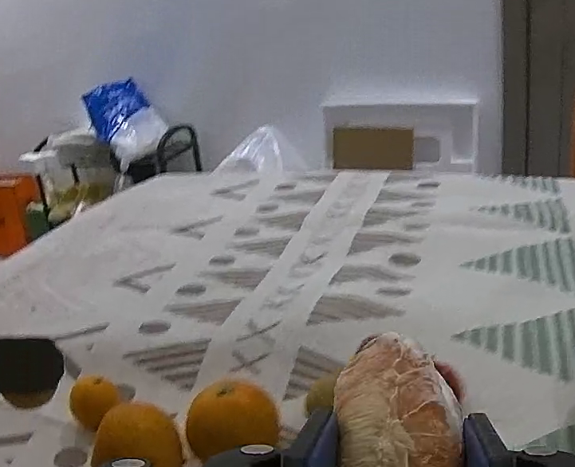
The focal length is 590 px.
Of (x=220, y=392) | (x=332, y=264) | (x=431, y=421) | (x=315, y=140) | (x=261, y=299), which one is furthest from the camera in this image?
(x=315, y=140)

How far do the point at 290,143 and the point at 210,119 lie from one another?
30.0 centimetres

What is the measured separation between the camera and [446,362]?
0.264 m

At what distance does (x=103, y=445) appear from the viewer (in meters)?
0.208

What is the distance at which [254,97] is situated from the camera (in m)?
1.893

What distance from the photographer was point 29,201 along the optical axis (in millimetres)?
2306

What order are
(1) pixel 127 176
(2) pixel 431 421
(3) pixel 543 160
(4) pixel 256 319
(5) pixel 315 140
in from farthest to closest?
(1) pixel 127 176
(5) pixel 315 140
(3) pixel 543 160
(4) pixel 256 319
(2) pixel 431 421

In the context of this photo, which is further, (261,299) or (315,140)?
(315,140)

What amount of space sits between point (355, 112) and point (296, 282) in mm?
1453

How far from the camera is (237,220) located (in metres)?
0.478

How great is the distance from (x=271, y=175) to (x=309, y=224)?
0.452 feet

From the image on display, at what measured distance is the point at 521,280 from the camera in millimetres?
323

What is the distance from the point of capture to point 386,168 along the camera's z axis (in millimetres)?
1738

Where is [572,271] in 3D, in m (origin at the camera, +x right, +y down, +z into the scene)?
(0.168, 0.021, 0.324)

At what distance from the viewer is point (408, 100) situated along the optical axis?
1678 millimetres

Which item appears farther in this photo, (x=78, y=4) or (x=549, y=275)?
(x=78, y=4)

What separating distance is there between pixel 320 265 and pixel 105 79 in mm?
1940

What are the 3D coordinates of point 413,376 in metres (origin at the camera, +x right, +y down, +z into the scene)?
(0.029, 0.033, 0.132)

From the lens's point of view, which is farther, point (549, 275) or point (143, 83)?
point (143, 83)

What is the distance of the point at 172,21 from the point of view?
1.899 metres

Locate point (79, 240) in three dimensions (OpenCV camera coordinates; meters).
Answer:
(-0.181, 0.003, 0.494)

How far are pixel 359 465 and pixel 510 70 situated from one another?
162.6 cm

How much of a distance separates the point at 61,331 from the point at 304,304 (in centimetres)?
15.2
